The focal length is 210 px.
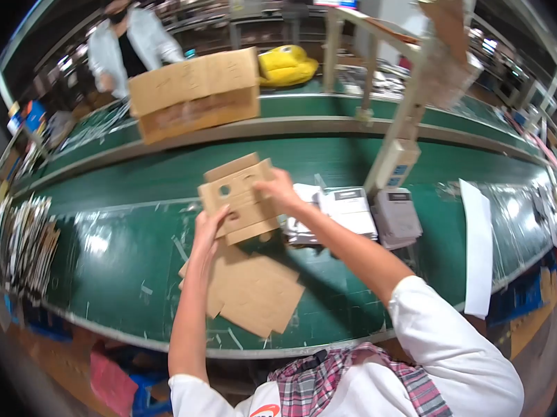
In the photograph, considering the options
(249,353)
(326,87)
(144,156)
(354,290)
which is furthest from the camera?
(326,87)

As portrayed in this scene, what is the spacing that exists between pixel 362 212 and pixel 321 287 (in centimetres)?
19.8

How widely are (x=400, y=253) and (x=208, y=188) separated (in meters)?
0.500

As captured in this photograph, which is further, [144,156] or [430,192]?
[144,156]

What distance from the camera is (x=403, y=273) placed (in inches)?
11.44

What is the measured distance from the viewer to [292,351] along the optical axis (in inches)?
15.11

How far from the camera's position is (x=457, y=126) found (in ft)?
1.544

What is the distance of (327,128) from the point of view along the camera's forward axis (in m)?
0.647

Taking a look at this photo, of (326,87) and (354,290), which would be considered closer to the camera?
(354,290)

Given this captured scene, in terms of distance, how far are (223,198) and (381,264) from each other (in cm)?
33.5

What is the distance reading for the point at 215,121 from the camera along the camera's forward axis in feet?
1.961

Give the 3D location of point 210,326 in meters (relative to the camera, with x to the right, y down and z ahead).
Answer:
(-0.159, 0.269, 0.418)

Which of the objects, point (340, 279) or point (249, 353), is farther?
point (340, 279)

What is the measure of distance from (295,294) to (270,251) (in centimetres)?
11.9

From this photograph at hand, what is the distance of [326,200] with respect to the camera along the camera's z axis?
495 millimetres

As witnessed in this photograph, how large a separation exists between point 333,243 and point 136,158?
679 mm

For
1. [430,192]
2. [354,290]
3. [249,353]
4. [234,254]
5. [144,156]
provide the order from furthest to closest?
1. [144,156]
2. [430,192]
3. [234,254]
4. [354,290]
5. [249,353]

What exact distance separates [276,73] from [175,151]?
0.493 m

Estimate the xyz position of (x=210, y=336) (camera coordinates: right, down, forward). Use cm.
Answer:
(-15.8, 29.1, 40.9)

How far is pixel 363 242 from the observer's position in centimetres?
32.8

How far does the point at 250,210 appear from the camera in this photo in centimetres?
44.9

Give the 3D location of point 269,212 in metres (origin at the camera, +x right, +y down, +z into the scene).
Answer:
(-0.019, 0.009, 0.450)

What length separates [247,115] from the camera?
0.625m
